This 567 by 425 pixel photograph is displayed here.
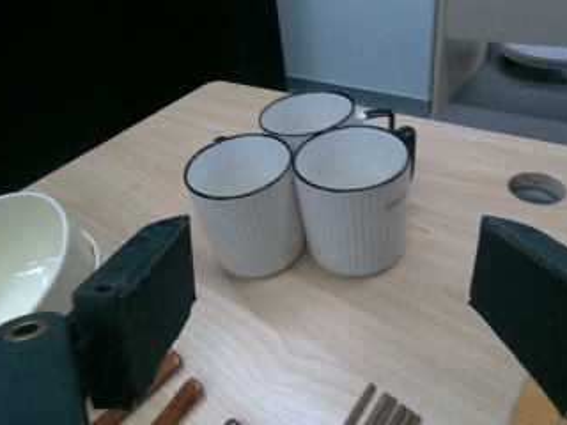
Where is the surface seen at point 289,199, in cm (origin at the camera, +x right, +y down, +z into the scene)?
(0.5, -1.0, 29.5)

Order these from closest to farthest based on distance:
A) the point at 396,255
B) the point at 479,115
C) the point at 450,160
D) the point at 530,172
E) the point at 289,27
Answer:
the point at 396,255, the point at 530,172, the point at 450,160, the point at 479,115, the point at 289,27

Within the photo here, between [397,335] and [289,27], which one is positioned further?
[289,27]

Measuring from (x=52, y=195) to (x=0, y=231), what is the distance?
24.5 cm

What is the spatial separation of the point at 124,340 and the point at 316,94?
1.124 feet

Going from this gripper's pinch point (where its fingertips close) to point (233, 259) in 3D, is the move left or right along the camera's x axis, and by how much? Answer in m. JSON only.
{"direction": "left", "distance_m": 0.054}

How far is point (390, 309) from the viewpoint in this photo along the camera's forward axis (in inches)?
11.38

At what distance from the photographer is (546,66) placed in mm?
1606

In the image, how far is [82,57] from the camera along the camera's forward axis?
52.17 inches

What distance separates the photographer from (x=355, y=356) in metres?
0.267

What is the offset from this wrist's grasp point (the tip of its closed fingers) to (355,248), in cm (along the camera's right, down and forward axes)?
(4.1, 2.1, 17.8)

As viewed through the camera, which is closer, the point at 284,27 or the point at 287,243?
the point at 287,243

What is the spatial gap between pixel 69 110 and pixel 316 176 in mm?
1334

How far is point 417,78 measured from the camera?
1540 mm

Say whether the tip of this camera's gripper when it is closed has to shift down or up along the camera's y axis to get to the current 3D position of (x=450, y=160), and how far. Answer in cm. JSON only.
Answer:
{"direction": "up", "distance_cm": 6.3}

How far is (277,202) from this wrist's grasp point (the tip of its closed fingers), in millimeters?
176

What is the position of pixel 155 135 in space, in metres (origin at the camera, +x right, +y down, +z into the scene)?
(-0.191, -0.115, 0.581)

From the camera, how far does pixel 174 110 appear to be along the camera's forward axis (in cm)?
63.5

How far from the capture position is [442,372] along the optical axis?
0.247 metres

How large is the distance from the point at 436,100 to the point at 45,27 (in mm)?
1417

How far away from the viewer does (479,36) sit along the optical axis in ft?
4.324

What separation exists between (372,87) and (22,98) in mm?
1323

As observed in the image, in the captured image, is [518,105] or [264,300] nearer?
[264,300]

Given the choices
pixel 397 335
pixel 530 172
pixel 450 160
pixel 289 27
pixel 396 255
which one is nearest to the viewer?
pixel 397 335

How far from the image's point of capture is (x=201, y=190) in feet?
1.037

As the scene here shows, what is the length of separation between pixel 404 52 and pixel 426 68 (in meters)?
0.106

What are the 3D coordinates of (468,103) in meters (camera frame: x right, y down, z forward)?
(0.794, -0.467, 1.611)
